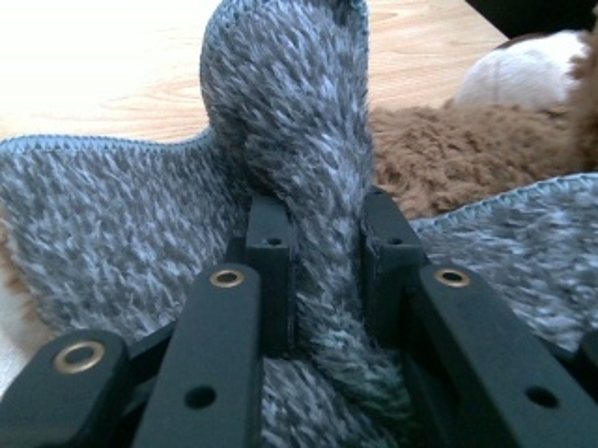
which is deeper the spot at column 322, row 211 or the grey knitted garment at column 120, row 232 -> grey knitted garment at column 120, row 232
Which one is closer up, the spot at column 322, row 135 or the spot at column 486, row 32? -> spot at column 322, row 135
Which is farther out, the spot at column 236, row 42 or the spot at column 172, row 271? -> spot at column 172, row 271
Estimate how far the grey knitted garment at column 120, row 232 lies from the spot at column 322, row 135 in the physical scene. (Unit: centimetres) Leave out the unit. -> 6.7
depth from camera for the spot at column 346, row 223
(Unit: centimetres) Leave out the unit. -> 9.4
